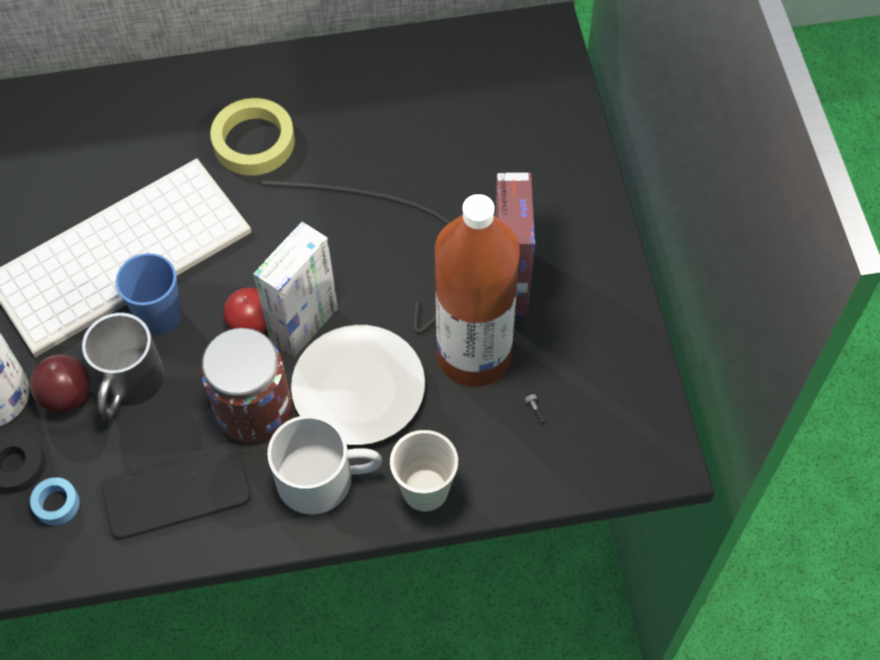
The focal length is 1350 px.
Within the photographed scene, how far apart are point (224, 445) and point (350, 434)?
144 millimetres

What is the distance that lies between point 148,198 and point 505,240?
543 mm

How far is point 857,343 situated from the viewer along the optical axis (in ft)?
8.44

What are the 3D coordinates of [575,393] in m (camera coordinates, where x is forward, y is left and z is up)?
(1.576, -0.158, -0.074)

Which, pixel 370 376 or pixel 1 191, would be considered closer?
pixel 370 376

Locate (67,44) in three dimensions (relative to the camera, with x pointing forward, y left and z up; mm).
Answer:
(1800, 497, 381)

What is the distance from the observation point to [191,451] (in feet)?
5.07

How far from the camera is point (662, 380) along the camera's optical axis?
1583mm

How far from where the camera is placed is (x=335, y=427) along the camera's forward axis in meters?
1.47

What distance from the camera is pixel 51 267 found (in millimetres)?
1643

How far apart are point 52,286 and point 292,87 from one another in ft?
1.37

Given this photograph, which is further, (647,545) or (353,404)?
(647,545)

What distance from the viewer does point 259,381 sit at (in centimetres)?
144.4

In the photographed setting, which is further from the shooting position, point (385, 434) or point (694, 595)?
point (694, 595)

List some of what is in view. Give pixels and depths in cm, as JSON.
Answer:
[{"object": "plate", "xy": [359, 382], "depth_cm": 158.0}, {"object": "keyboard", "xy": [97, 246], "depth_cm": 166.0}]

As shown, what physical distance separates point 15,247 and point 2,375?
0.805 feet

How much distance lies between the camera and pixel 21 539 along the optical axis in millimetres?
1495

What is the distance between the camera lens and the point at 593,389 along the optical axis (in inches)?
62.12
